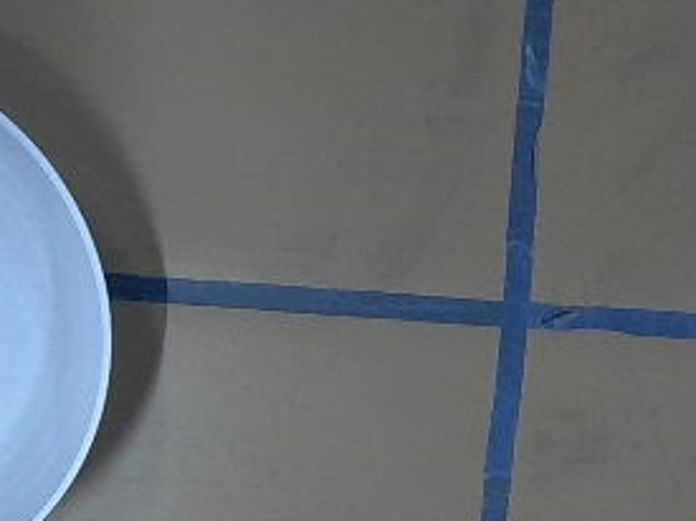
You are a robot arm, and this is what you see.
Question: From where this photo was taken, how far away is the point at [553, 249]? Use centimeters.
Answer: 43.4 centimetres.

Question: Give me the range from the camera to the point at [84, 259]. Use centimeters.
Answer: 41.9 centimetres.

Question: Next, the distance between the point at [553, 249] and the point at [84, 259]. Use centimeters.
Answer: 16.9 centimetres.

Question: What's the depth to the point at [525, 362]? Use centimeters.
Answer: 43.8 centimetres.

